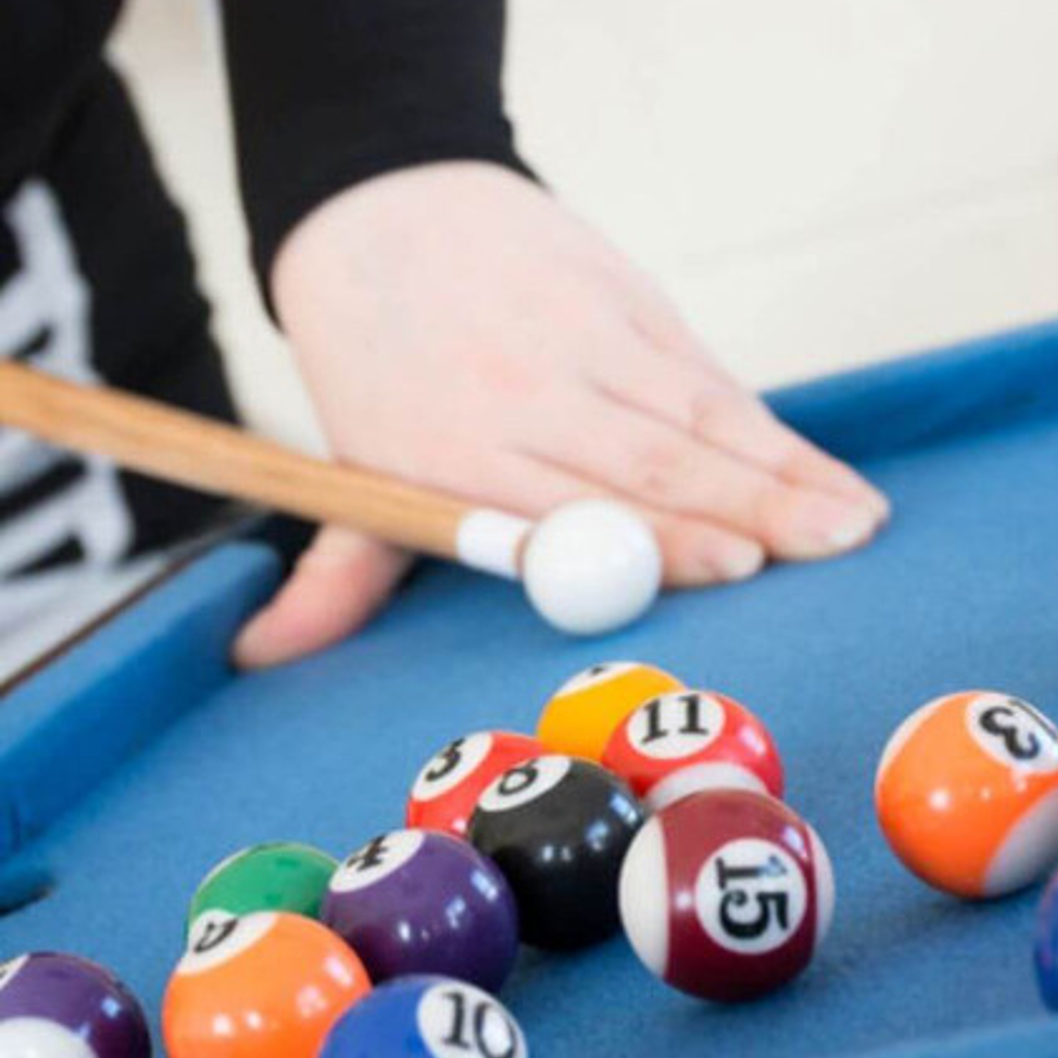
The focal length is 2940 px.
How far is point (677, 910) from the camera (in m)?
0.53
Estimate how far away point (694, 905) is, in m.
0.53
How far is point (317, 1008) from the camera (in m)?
0.54
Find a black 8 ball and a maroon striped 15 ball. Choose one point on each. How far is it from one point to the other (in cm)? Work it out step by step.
Black 8 ball: pixel (559, 845), depth: about 57.6 cm
Maroon striped 15 ball: pixel (727, 893), depth: about 52.9 cm
Offset across the image: about 3.2 cm
Depth offset = 57.6 - 52.9 = 4.7 cm
Total distance = sqrt(offset across the image^2 + depth offset^2) = sqrt(3.2^2 + 4.7^2) = 5.7 cm
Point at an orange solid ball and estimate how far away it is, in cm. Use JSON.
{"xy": [257, 1011], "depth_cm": 53.6}
